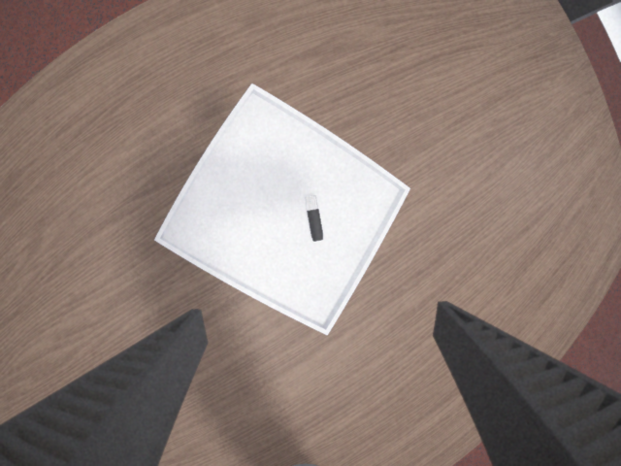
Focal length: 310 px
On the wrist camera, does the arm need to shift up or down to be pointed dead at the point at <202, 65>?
Up.
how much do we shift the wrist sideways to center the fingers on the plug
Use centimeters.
Left 0.2cm.
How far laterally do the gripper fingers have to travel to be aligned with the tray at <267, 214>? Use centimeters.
Left 5.3cm.
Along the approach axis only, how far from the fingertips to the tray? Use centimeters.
Approx. 21.9cm.
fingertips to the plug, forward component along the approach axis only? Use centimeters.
Approx. 21.7cm.
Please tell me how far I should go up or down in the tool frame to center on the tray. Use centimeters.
Up 0.2cm.
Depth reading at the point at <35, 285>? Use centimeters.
Approx. 27.7cm.
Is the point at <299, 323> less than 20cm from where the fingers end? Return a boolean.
False
